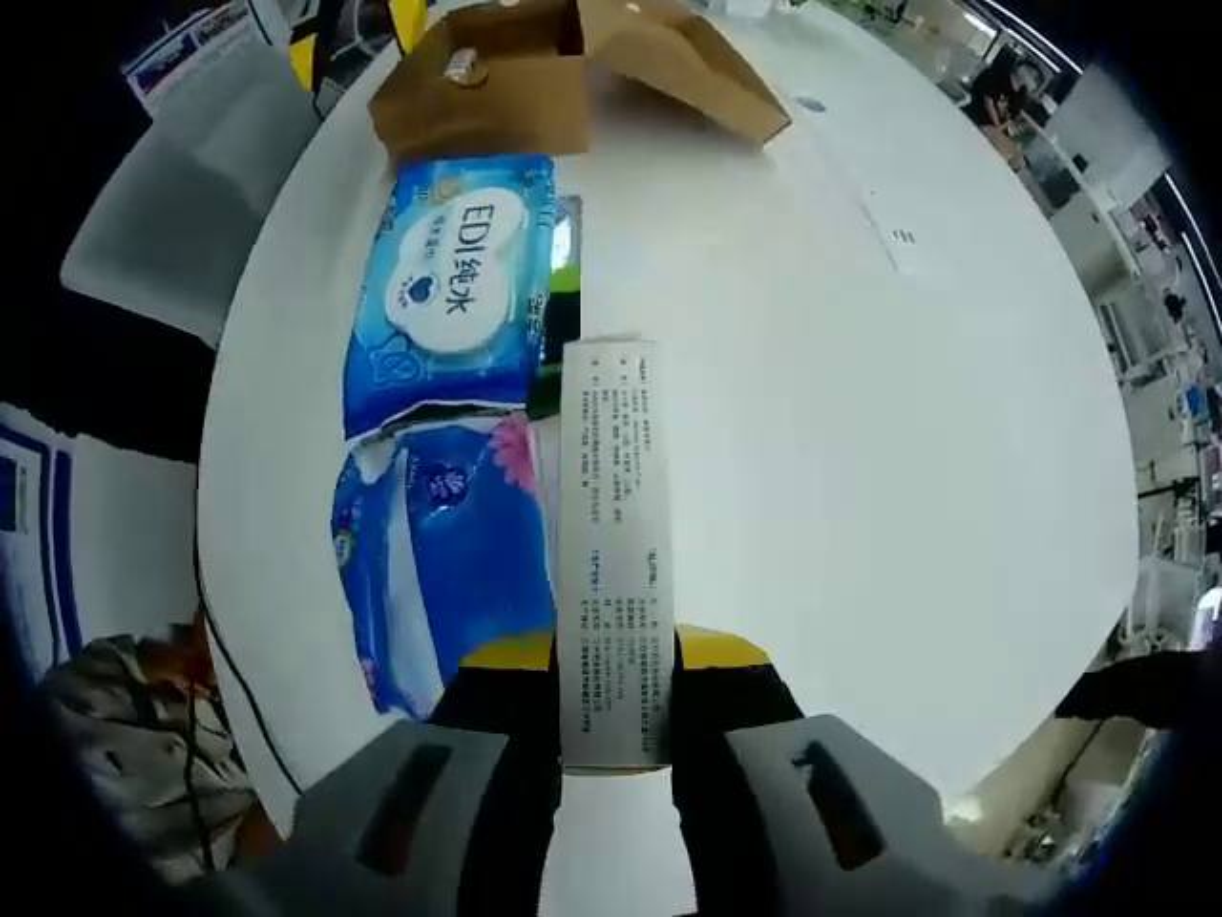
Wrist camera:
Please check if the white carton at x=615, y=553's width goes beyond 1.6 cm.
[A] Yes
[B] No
A

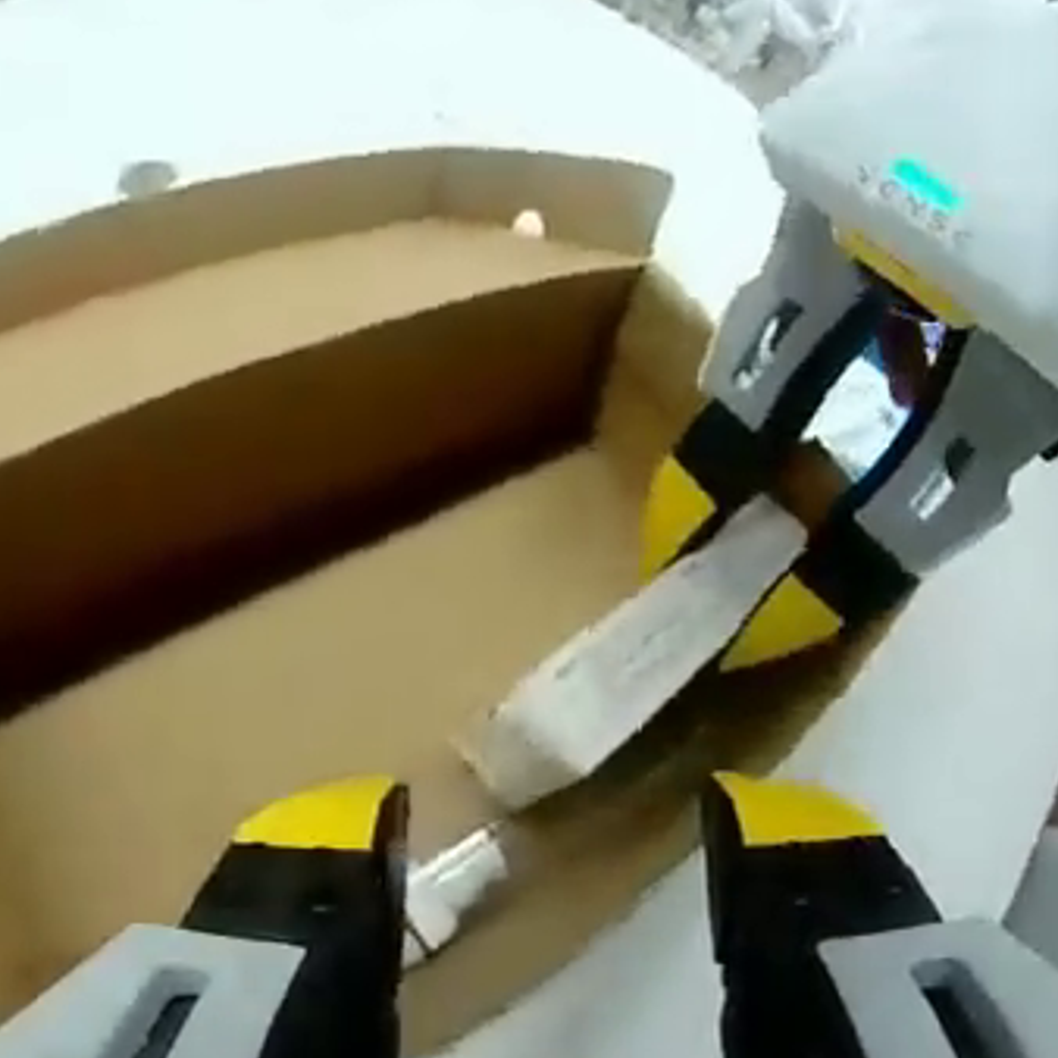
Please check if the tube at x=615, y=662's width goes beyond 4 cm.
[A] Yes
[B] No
B

